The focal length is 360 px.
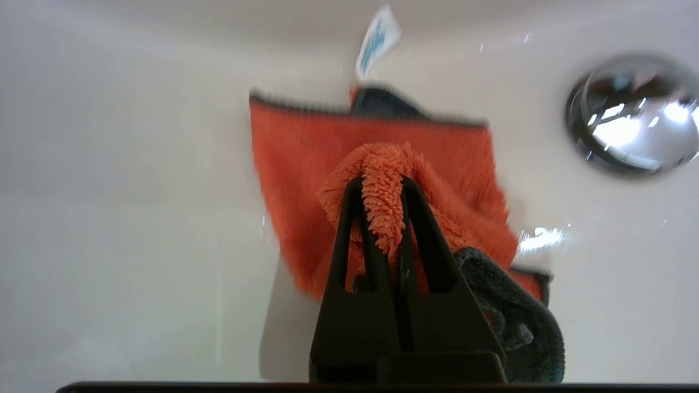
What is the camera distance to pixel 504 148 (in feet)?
0.695

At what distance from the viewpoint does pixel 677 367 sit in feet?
0.589

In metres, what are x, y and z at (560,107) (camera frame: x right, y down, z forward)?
(0.127, -0.056, 0.210)

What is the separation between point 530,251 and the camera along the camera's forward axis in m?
0.202

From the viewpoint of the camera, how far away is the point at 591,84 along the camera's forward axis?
0.664 ft

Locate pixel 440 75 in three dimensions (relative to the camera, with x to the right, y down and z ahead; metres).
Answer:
(0.057, -0.078, 0.217)

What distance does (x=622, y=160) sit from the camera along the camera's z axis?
20.1cm

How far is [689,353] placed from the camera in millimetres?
181

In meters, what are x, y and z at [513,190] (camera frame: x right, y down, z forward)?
(0.098, -0.007, 0.209)

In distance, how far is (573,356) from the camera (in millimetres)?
187

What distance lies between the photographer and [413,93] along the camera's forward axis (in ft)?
0.713

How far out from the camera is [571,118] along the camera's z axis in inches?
8.24
